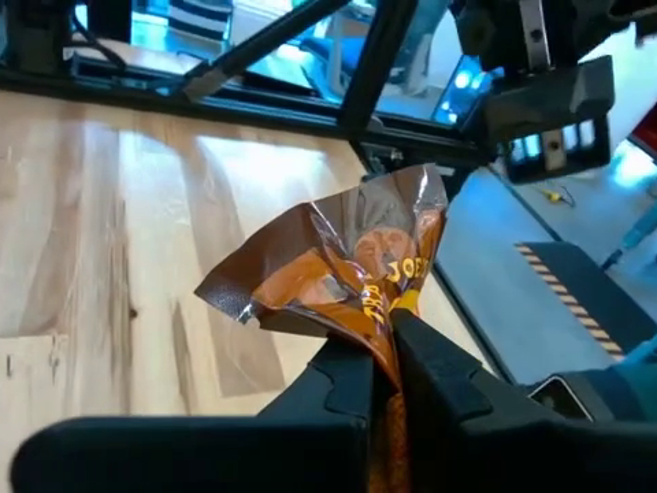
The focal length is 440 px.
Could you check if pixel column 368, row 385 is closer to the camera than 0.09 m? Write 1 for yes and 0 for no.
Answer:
1
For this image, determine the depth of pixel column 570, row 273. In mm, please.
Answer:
about 2065 mm
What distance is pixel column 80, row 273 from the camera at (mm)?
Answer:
about 314 mm
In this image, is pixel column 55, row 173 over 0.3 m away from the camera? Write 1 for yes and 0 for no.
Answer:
1
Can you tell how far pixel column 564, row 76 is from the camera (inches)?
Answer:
about 9 in
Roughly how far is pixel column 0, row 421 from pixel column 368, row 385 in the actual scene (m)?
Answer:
about 0.25 m
